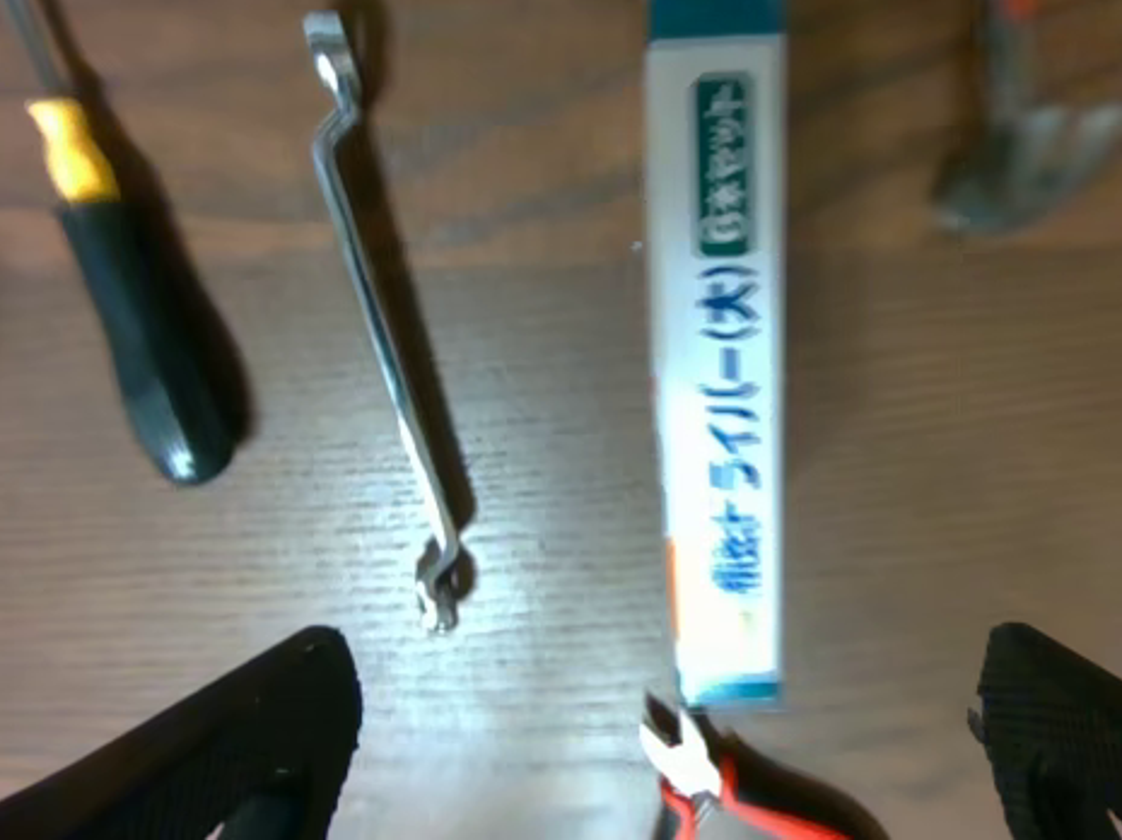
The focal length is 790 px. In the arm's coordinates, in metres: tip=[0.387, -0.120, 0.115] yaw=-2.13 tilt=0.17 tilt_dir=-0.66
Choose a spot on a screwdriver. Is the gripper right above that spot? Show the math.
Screwdriver: pixel (182, 418)
Spot straight below the gripper: (648, 410)
Offset right in the picture ≈ -0.121 m
Offset up in the picture ≈ 0.001 m
Picture right, in the arm's axes = (cos(yaw), sin(yaw)) = (cos(-2.13), sin(-2.13)) = (-0.531, -0.848)
Picture up, in the arm's axes = (-sin(yaw), cos(yaw)) = (0.848, -0.531)
Move = offset right × picture right + offset up × picture up = -0.121 × (-0.531, -0.848) + 0.001 × (0.848, -0.531) = (0.065, 0.102) m
Target = tip + move = (0.387, -0.120) + (0.065, 0.102) = (0.452, -0.018) m
Length of the move = √(0.065² + 0.102²) = 0.121 m
Lined up (within 0.02 m)? 0.121 ≥ 0.02, so no
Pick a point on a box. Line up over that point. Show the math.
Box: pixel (717, 10)
Spot straight below the gripper: (648, 410)
Offset right in the picture ≈ 0.010 m
Offset up in the picture ≈ 0.085 m
Picture right, in the arm's axes = (cos(yaw), sin(yaw)) = (cos(-2.13), sin(-2.13)) = (-0.531, -0.848)
Picture up, in the arm's axes = (-sin(yaw), cos(yaw)) = (0.848, -0.531)
Move = offset right × picture right + offset up × picture up = 0.010 × (-0.531, -0.848) + 0.085 × (0.848, -0.531) = (0.067, -0.054) m
Target = tip + move = (0.387, -0.120) + (0.067, -0.054) = (0.454, -0.174) m
Length of the move = √(0.067² + (-0.054)²) = 0.086 m
Lined up to begin with (within 0.02 m)? 0.086 ≥ 0.02, so no
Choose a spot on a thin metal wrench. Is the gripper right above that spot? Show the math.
Thin metal wrench: pixel (319, 27)
Spot straight below the gripper: (648, 410)
Offset right in the picture ≈ -0.076 m
Offset up in the picture ≈ 0.094 m
Picture right, in the arm's axes = (cos(yaw), sin(yaw)) = (cos(-2.13), sin(-2.13)) = (-0.531, -0.848)
Picture up, in the arm's axes = (-sin(yaw), cos(yaw)) = (0.848, -0.531)
Move = offset right × picture right + offset up × picture up = -0.076 × (-0.531, -0.848) + 0.094 × (0.848, -0.531) = (0.120, 0.015) m
Target = tip + move = (0.387, -0.120) + (0.120, 0.015) = (0.507, -0.105) m
Length of the move = √(0.120² + 0.015²) = 0.121 m
Lined up (within 0.02 m)? 0.121 ≥ 0.02, so no
